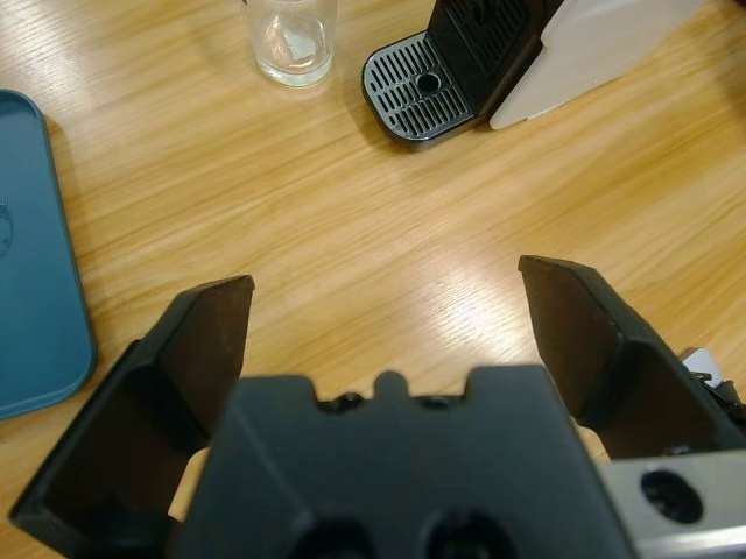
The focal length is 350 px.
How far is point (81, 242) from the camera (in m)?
0.255
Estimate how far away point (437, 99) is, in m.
0.284
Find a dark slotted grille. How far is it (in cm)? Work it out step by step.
Location: (417, 115)
Edge pixels: (387, 47), (437, 133)
Size in the image = √((437 - 387)² + (133 - 47)²) = 99 px
True size ≈ 8.0 cm
Distance = focal length · true size / size in the image = 350 · 8.0 / 99 = 28.3 cm
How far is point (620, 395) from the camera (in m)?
0.079
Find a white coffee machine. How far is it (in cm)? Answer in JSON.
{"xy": [498, 63], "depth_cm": 24.2}
